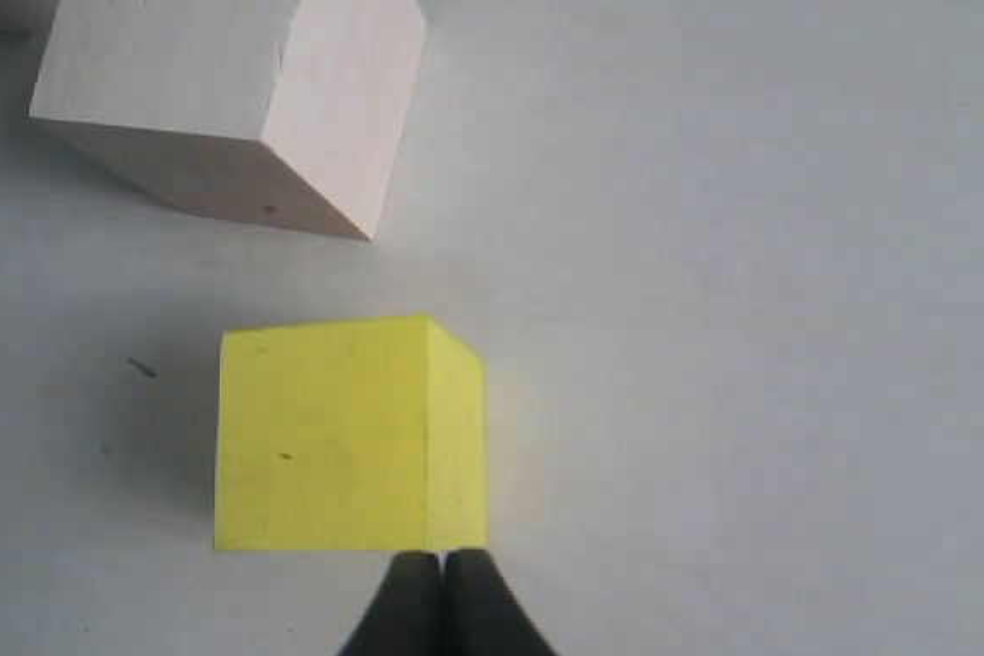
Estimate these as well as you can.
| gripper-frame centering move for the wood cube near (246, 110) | 4.8 centimetres left, 6.2 centimetres up |
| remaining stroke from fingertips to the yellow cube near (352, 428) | 9.9 centimetres |
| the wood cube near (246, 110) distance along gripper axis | 13.1 centimetres |
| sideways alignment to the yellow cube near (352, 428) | 2.1 centimetres left |
